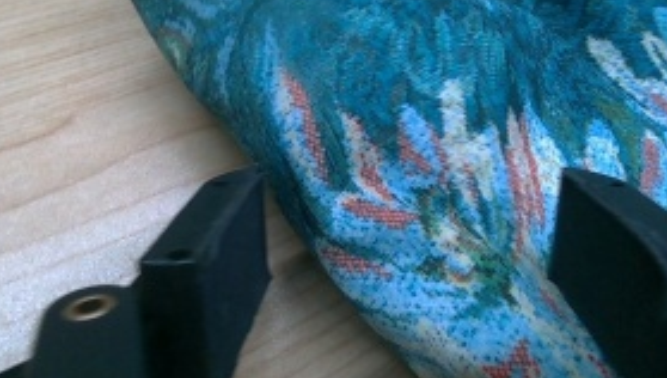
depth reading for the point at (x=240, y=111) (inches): 3.9
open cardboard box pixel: not found
